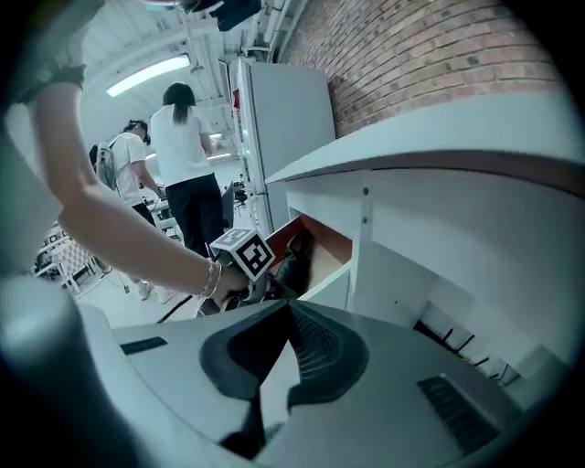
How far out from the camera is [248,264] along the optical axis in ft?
0.683

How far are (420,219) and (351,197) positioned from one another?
82 mm

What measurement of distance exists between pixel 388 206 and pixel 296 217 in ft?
1.158

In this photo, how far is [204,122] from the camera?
654 mm

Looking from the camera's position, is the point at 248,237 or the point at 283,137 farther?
the point at 283,137

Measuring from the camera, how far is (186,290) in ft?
0.618

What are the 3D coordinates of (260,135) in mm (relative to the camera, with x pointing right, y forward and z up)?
(-163, 658, 523)

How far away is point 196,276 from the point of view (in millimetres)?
196

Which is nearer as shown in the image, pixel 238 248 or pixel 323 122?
pixel 238 248

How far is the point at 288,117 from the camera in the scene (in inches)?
26.09

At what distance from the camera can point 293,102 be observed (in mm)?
640

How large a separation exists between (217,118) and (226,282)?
4.762m

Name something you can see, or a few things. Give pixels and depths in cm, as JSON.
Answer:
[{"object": "white cabinet", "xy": [402, 219], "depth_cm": 10.1}]

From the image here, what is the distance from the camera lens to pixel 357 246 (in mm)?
157

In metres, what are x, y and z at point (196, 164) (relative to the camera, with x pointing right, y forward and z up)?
(-0.574, 0.697, 0.405)

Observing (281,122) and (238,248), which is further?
(281,122)

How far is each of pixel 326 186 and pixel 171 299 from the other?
1.428 meters

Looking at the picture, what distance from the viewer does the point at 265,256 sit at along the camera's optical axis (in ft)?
0.771
